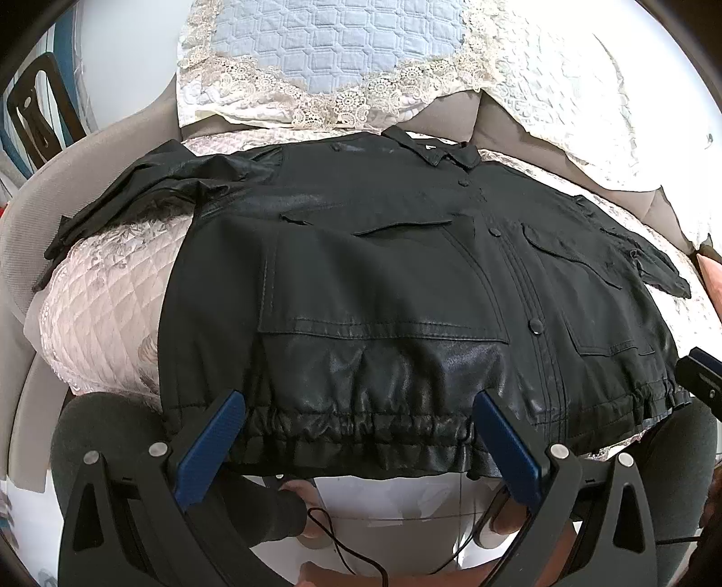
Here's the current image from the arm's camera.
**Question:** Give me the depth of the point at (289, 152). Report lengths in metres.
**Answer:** approx. 0.363 m

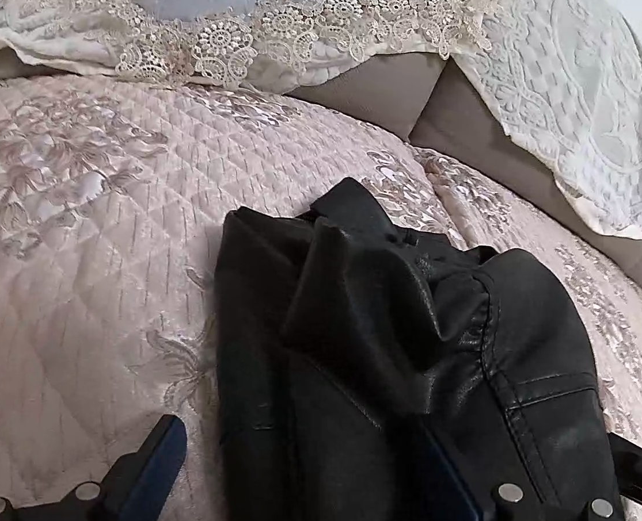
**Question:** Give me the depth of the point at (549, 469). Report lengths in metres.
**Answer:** approx. 0.086 m

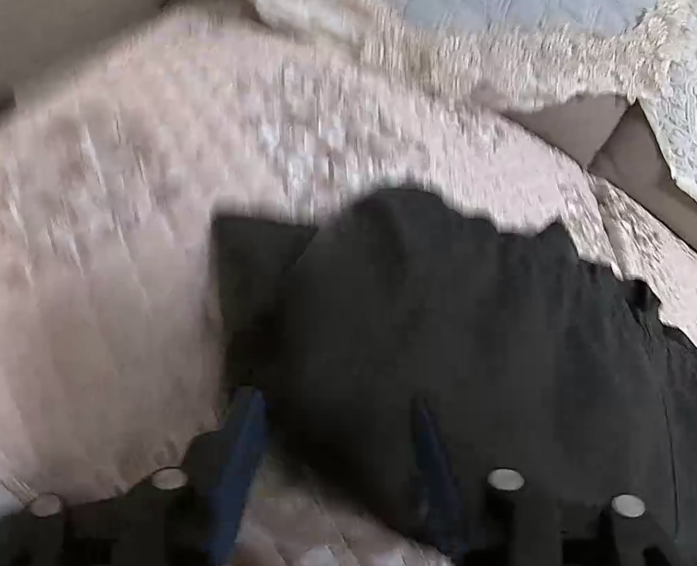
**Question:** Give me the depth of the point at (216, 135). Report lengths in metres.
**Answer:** approx. 0.303 m

